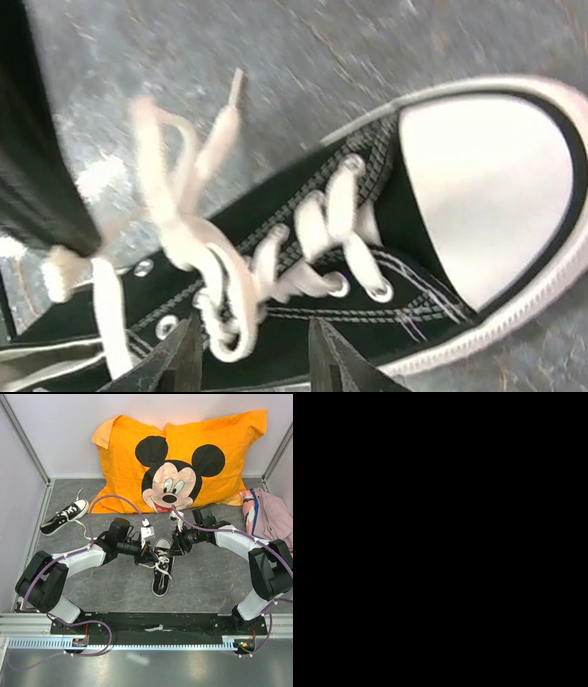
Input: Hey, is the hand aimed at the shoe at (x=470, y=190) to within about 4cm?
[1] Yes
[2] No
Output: 2
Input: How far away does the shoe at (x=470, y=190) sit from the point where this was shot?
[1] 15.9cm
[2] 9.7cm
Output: 1
